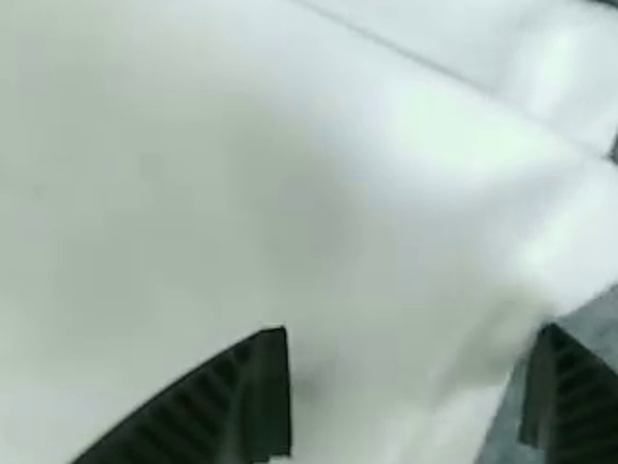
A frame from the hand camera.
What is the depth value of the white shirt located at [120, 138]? 12.7 centimeters
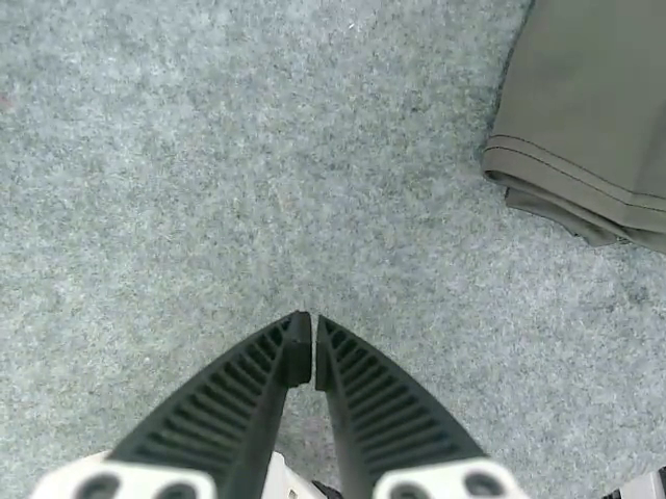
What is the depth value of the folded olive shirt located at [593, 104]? 24.5 centimeters
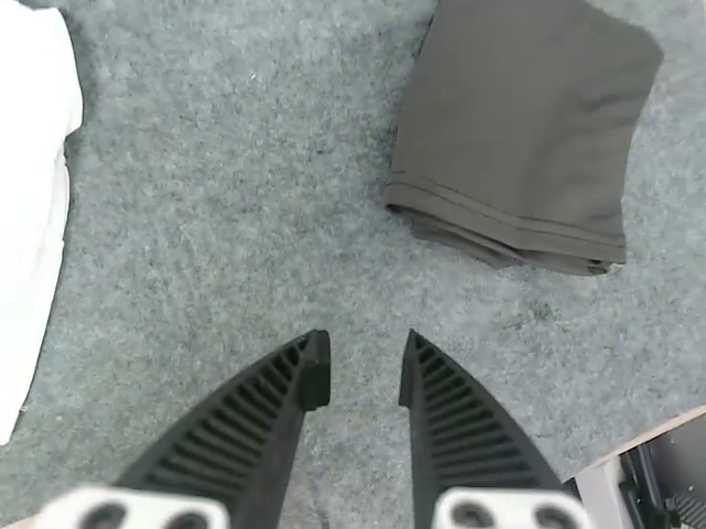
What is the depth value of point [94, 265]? 25.7 centimeters
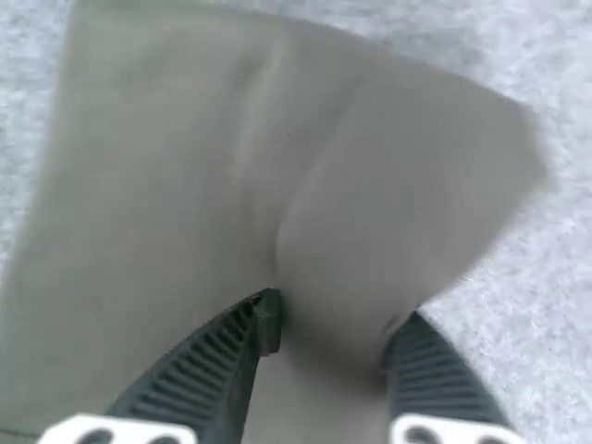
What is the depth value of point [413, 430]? 7.7 centimeters
